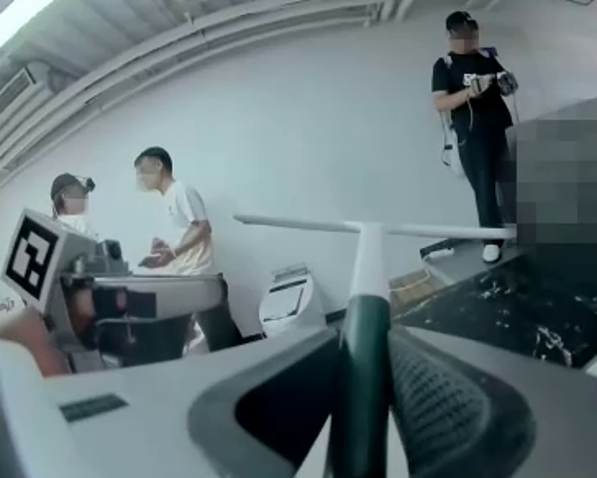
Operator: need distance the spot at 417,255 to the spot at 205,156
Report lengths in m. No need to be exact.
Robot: 2.0
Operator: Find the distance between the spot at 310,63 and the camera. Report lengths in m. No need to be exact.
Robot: 1.8
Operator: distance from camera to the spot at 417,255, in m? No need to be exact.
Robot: 2.0
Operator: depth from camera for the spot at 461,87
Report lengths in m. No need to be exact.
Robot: 1.2
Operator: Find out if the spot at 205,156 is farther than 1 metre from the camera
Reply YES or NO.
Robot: YES
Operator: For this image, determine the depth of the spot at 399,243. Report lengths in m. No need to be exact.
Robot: 2.0
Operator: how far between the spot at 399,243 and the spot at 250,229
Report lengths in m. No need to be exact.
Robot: 1.3
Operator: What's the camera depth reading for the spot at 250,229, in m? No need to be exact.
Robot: 2.1
